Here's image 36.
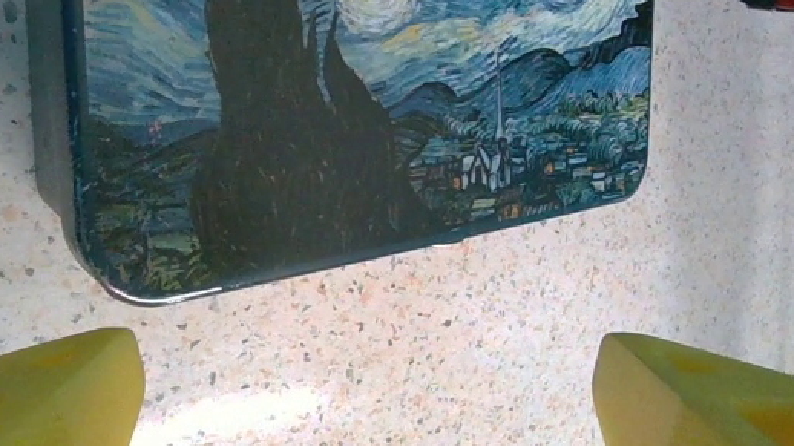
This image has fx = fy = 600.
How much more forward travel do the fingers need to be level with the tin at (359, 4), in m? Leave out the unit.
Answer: 0.057
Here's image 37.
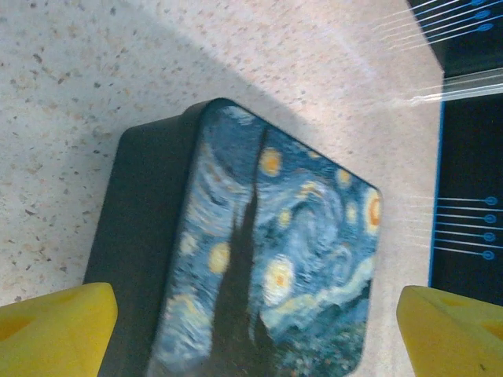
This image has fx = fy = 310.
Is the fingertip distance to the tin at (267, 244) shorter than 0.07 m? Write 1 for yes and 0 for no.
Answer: 1
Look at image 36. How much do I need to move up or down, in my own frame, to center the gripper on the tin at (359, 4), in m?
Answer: up by 0.041
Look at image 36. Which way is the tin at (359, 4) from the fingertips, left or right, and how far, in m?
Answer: left by 0.002
